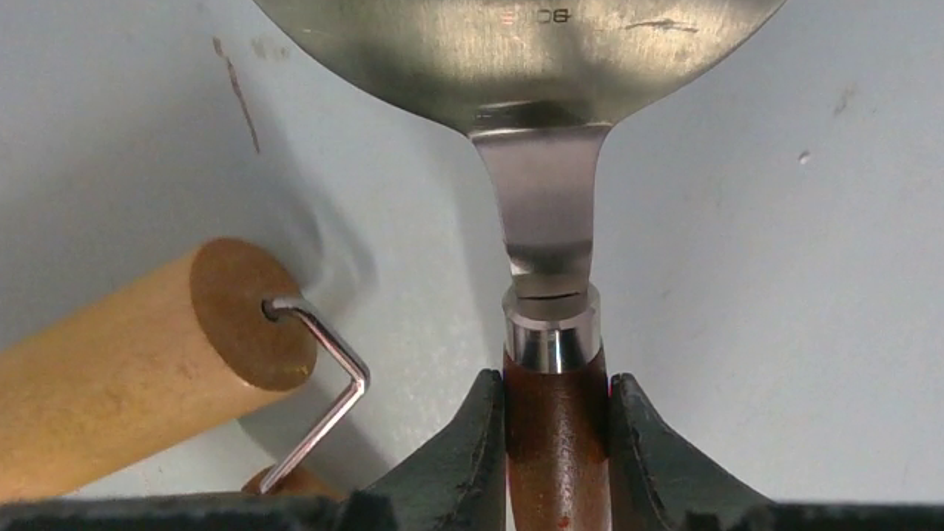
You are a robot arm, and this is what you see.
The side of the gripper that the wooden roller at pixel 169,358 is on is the left.
